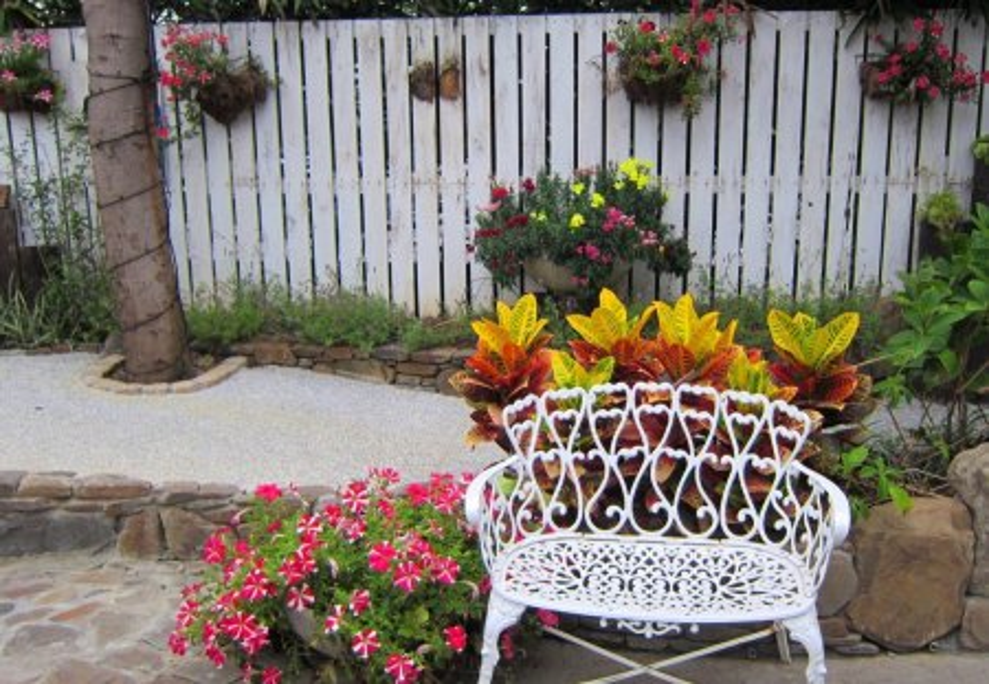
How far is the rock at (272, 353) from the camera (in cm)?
560.5
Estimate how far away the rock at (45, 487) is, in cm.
389.5
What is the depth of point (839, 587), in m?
3.164
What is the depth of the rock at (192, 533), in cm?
385.5
